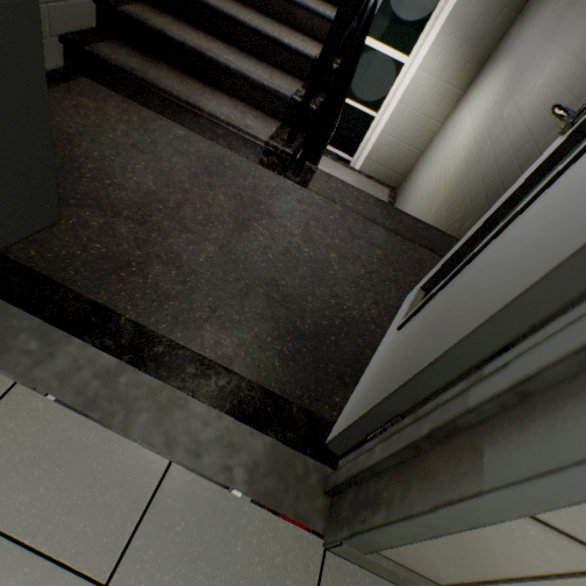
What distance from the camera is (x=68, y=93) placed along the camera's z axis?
198cm

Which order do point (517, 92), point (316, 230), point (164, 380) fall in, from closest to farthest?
point (164, 380) → point (316, 230) → point (517, 92)

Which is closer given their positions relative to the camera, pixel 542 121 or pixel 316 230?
pixel 316 230

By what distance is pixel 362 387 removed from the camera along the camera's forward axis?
1353 mm

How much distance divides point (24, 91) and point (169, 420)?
105 cm

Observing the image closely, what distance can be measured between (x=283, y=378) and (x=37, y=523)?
802mm

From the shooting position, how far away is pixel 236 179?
81.1 inches

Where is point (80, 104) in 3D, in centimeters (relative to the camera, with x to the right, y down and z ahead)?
(-119, -106, 197)

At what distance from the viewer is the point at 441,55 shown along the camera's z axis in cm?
534

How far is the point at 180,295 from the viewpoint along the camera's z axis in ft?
4.68

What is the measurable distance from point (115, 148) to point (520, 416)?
6.56 ft

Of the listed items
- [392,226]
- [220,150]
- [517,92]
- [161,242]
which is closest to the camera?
[161,242]

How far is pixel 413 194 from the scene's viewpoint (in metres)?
5.50

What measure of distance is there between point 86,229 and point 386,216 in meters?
1.74

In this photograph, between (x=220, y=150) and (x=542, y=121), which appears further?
(x=542, y=121)

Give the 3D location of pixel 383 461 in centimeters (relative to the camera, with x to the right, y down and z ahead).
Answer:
(22, 41, 94)

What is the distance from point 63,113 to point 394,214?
6.61 feet

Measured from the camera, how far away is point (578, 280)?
639 mm

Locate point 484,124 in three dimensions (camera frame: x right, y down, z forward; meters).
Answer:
(2.03, -1.80, 4.09)

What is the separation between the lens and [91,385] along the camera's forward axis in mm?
1100

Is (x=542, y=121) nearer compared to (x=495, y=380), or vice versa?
(x=495, y=380)

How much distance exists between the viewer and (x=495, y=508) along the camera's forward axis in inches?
26.2

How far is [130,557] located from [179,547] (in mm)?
117
